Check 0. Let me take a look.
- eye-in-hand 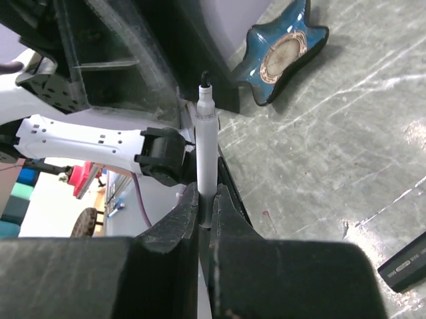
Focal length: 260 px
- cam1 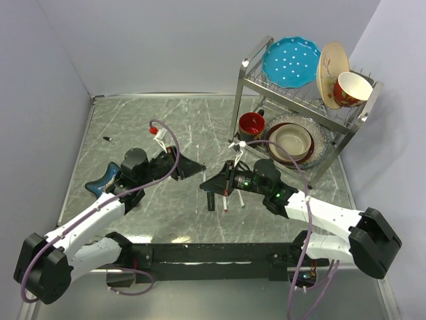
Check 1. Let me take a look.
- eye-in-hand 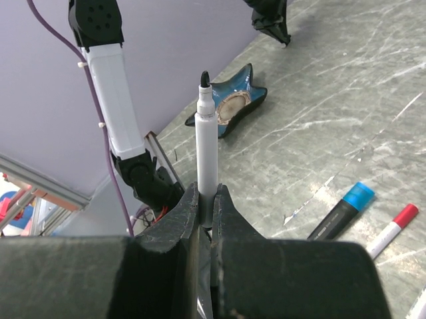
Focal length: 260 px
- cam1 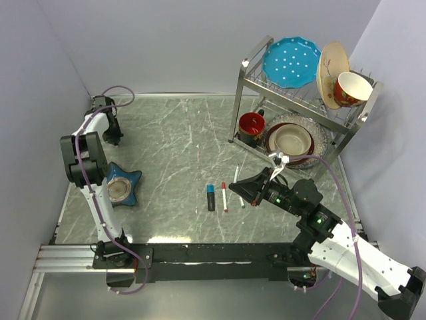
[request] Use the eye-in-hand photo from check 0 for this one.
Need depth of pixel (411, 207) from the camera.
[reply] 25.0 centimetres
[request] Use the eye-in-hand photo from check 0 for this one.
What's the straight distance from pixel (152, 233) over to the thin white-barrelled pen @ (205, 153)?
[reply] 4.4 centimetres
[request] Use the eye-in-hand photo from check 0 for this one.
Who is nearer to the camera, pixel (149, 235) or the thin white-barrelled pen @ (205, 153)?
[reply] Pixel (149, 235)
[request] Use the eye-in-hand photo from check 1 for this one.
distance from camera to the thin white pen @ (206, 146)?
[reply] 11.2 centimetres
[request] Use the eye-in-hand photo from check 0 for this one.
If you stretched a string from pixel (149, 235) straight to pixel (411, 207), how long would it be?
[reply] 27.1 centimetres
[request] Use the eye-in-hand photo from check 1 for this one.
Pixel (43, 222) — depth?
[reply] 93.1 centimetres
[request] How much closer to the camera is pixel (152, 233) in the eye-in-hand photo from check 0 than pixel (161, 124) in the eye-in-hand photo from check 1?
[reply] 73.2 centimetres
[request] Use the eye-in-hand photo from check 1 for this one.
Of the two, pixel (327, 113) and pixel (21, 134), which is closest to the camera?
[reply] Pixel (327, 113)
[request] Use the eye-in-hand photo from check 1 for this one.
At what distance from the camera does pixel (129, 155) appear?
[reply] 48.1 centimetres
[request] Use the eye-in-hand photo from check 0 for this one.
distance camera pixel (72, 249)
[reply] 3.3 centimetres
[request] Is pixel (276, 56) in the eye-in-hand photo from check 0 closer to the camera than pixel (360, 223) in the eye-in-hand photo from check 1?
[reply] No
